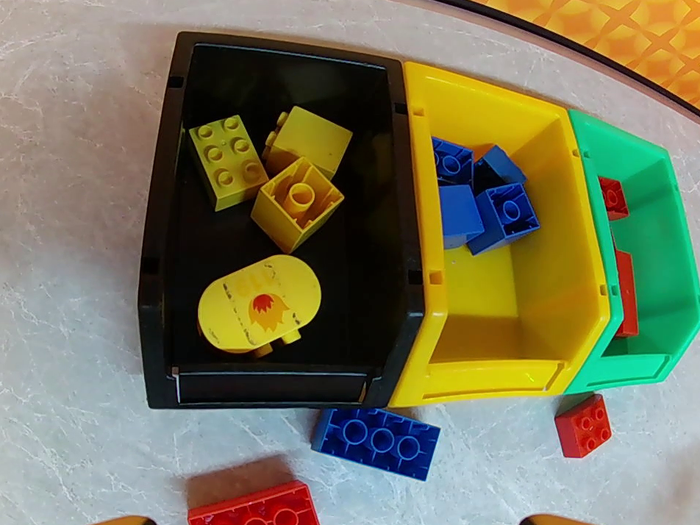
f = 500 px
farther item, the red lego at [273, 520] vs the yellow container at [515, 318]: the yellow container
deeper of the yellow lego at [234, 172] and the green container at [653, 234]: the green container
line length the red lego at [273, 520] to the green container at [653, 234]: 13 inches
